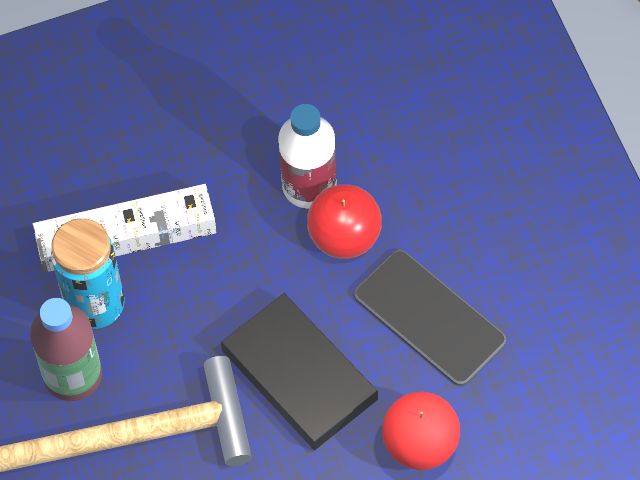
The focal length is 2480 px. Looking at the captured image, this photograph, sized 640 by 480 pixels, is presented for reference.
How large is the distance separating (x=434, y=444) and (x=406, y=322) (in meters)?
0.166

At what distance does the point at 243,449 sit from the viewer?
2.454 m

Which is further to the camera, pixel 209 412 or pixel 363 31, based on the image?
pixel 363 31

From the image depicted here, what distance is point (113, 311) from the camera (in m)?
2.522

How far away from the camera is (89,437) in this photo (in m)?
2.462

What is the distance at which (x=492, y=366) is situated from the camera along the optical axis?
251.5 cm

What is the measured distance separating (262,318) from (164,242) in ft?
0.468

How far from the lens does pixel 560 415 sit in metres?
2.489

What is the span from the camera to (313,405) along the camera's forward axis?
247.4 cm

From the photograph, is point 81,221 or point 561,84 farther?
point 561,84

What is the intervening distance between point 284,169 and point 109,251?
0.221 meters

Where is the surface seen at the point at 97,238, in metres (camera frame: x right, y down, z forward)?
(-0.218, -0.001, 2.434)

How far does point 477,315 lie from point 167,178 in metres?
0.363

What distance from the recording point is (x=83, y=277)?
2435 millimetres

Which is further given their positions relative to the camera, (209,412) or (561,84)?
(561,84)

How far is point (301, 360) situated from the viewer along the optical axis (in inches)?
98.29

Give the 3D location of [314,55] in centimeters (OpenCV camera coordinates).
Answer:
(-0.6, -20.0, 268.5)
